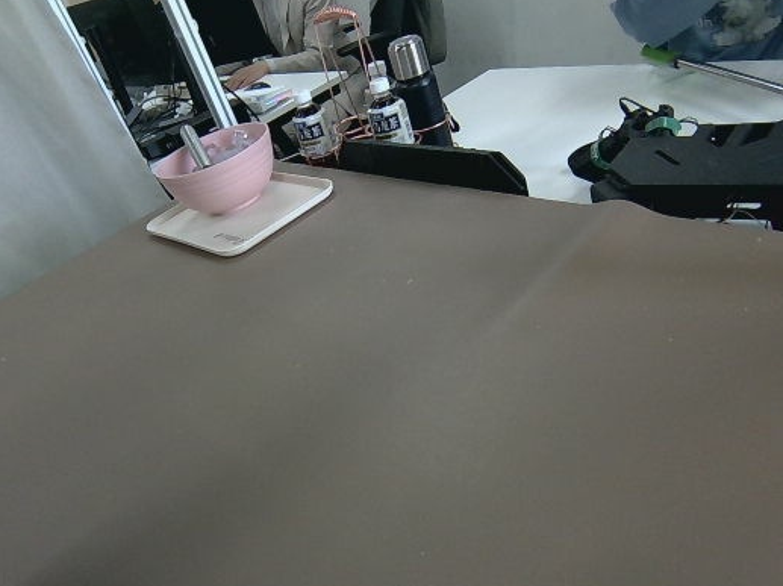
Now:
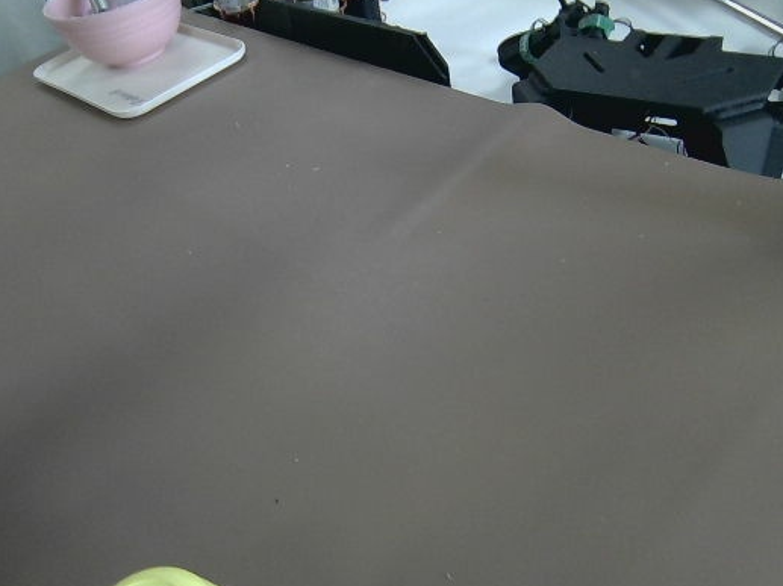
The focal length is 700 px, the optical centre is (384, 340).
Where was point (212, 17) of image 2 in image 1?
[300, 163]
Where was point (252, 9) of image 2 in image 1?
[335, 153]
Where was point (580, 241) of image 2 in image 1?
[683, 320]
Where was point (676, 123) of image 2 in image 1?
[760, 205]
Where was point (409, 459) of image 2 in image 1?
[539, 545]
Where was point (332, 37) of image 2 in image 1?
[412, 166]
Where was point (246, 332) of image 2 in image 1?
[359, 435]
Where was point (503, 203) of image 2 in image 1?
[598, 293]
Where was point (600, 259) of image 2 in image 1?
[707, 335]
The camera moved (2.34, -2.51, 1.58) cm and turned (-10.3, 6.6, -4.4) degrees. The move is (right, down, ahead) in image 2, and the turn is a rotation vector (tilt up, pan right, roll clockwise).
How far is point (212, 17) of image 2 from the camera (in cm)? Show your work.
In image 1: (300, 163)
Lens distortion: small
Corrected for the turn = (300, 163) rotated by (10.3, -6.6, 4.4) degrees = (228, 6)
Parallax in x = 228 − 212 = 16 px
Pixels from centre = 228 − 384 = -156 px
Depth = (focal length × move right − pixels from centre × move ahead) / parallax = (700 × 2.34 − (-156) × 1.58) / 16 = (1638 − (-246.48)) / 16 = 1884.48 / 16 = 117.8 cm
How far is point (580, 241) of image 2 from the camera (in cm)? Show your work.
In image 1: (683, 320)
Lens distortion: small
Corrected for the turn = (683, 320) rotated by (10.3, -6.6, 4.4) degrees = (602, 215)
Parallax in y = 215 − 241 = -26 px
Pixels from centre = 215 − 340 = -125 px
Depth = (focal length × move down − pixels from centre × move ahead) / parallax = (700 × (-2.51) − (-125) × 1.58) / (-26) = (-1757 − (-197.5)) / (-26) = -1559.5 / (-26) = 60.0 cm
